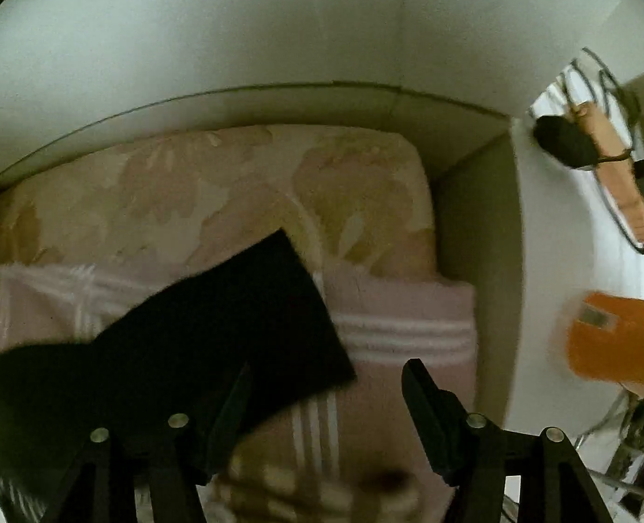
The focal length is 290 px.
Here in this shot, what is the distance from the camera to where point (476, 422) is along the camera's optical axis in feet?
0.21

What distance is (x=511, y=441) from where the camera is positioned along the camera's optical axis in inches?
2.32

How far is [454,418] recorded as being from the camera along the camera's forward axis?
0.07 m

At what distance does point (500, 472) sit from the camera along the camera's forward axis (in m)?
0.04

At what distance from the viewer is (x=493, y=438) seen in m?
0.06

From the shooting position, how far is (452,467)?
5.6 centimetres

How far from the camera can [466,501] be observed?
40 millimetres

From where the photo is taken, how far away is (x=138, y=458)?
0.05 m

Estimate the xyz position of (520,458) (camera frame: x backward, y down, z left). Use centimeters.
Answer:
(-5.1, 5.3, -5.5)

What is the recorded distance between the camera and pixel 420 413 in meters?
0.08
